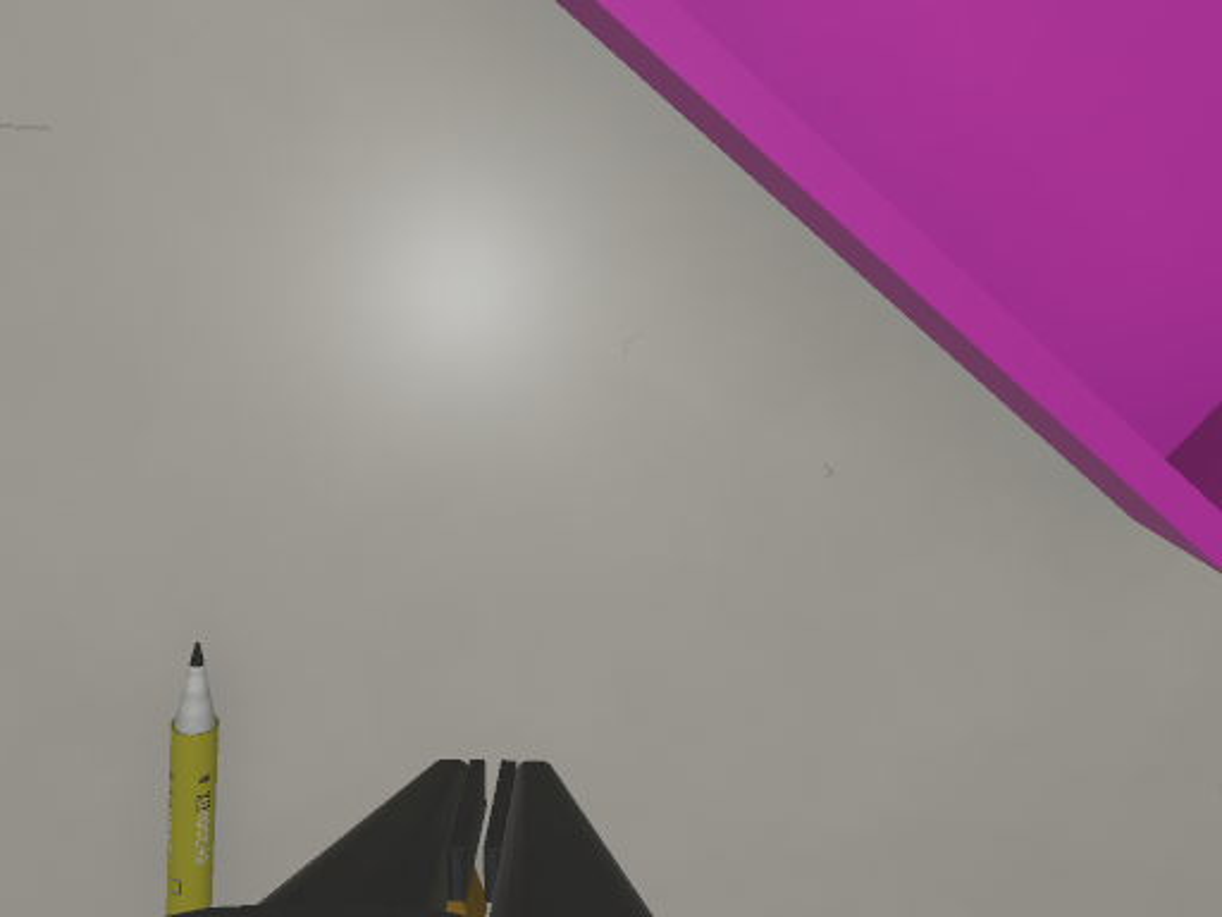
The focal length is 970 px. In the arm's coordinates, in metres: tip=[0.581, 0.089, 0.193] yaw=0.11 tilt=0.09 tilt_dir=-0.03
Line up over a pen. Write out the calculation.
Pen: at (192, 794)
Where the gripper would land: (511, 485)
Error right in the image ≈ -0.071 m
Error up in the image ≈ -0.067 m
Image right, in the arm's axes = (cos(yaw), sin(yaw)) = (cos(0.11), sin(0.11)) = (0.994, 0.110)
Image up, in the arm's axes = (-sin(yaw), cos(yaw)) = (-0.110, 0.994)
Move = error right × image right + error up × image up = -0.071 × (0.994, 0.110) + (-0.067) × (-0.110, 0.994) = (-0.063, -0.074) m
Goal = tip + move = (0.581, 0.089) + (-0.063, -0.074) = (0.518, 0.015) m
Length of the move = √((-0.063)² + (-0.074)²) = 0.097 m
Lined up before the move (within 0.02 m)? 0.097 ≥ 0.02, so no
